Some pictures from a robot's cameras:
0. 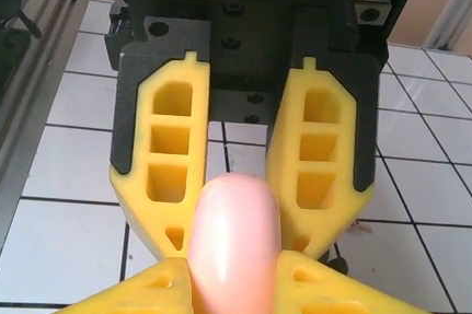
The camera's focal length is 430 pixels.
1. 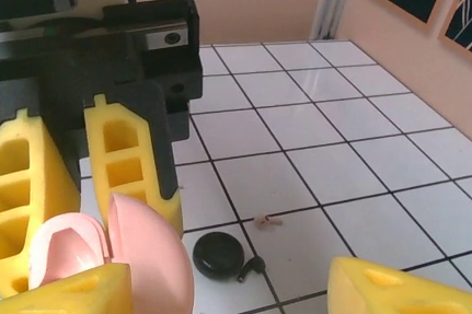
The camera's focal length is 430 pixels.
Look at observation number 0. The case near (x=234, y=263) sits 1.3 centimetres from the gripper's fingertips.
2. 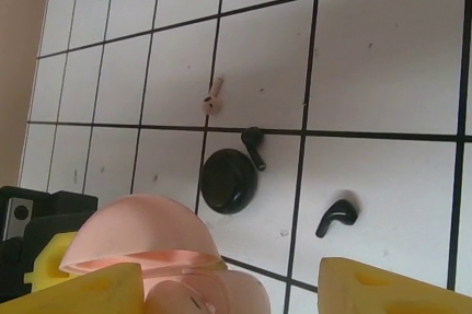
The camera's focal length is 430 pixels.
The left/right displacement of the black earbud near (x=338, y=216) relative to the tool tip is 6.9 centimetres to the right.
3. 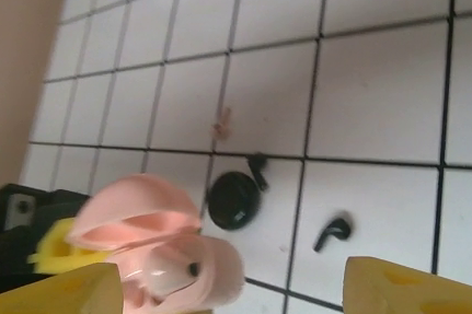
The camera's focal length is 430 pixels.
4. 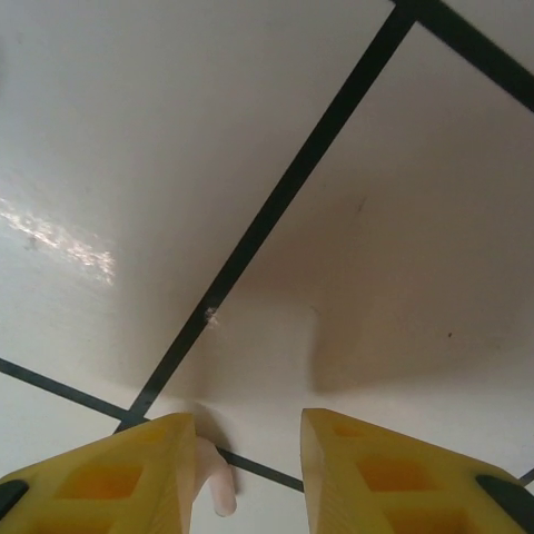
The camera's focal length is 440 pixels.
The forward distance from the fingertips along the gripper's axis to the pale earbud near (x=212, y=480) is 0.7 centimetres.
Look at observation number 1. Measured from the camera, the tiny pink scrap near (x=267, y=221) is 46.1 centimetres away.
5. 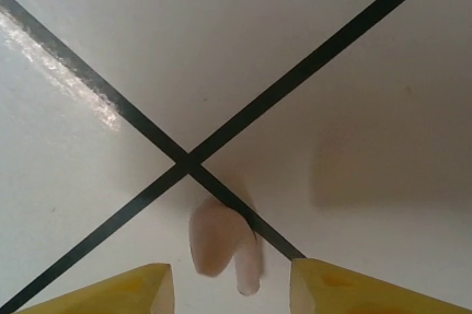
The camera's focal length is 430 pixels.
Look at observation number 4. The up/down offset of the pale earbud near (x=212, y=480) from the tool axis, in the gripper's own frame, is 2.3 centimetres down.
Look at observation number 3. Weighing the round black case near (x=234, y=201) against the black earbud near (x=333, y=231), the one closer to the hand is the black earbud.
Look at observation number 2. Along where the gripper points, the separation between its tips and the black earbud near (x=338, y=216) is 14.2 centimetres.
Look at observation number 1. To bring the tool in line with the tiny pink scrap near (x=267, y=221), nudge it right.
